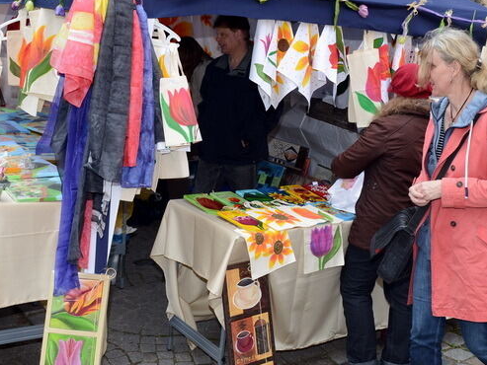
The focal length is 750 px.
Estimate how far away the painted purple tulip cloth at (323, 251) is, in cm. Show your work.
Edges: (323, 223), (323, 270)
True span ≈ 24.8 cm
Span in pixels = 270 − 223 = 47 px
Depth = focal length × true span / span in pixels = 750 × 24.8 / 47 = 395.7 cm
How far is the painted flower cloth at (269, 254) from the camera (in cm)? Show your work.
Edges: (250, 231), (260, 277)
True span ≈ 23.6 cm
Span in pixels = √((260 − 250)² + (277 − 231)²) = 47 px
Depth = focal length × true span / span in pixels = 750 × 23.6 / 47 = 376.6 cm
